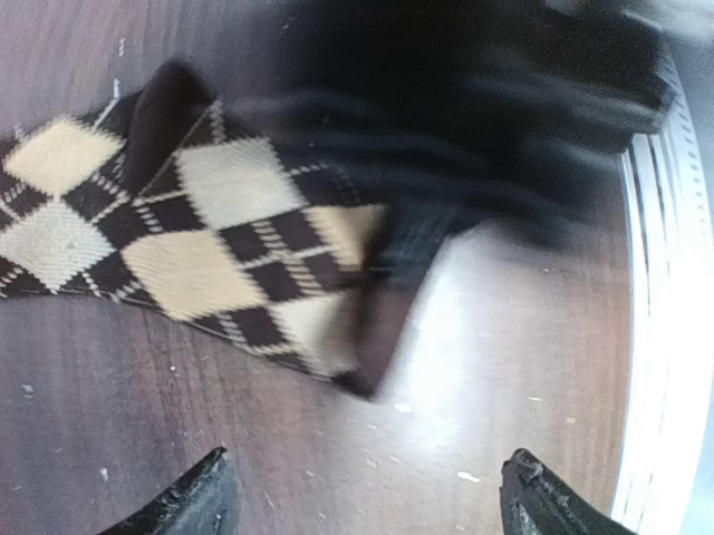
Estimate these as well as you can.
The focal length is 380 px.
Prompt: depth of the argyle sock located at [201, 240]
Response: Looks like 13.0 centimeters.

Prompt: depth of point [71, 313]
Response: Looks like 11.6 centimeters.

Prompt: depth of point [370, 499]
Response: Looks like 14.6 centimeters.

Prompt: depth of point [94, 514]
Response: Looks like 11.3 centimeters.

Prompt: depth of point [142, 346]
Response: Looks like 12.5 centimeters.

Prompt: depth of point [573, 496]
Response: Looks like 6.5 centimeters.

